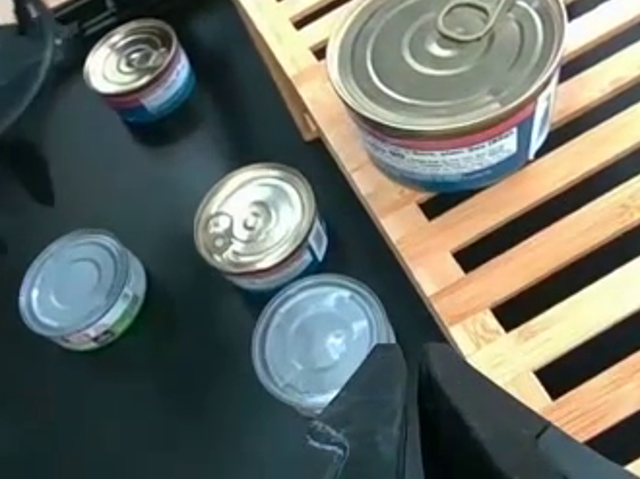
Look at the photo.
The width across the green-labelled tuna tin near column 82, row 289 works out to 8 centimetres.
Measured from the camera, the green-labelled tuna tin near column 82, row 289 is 45 centimetres away.
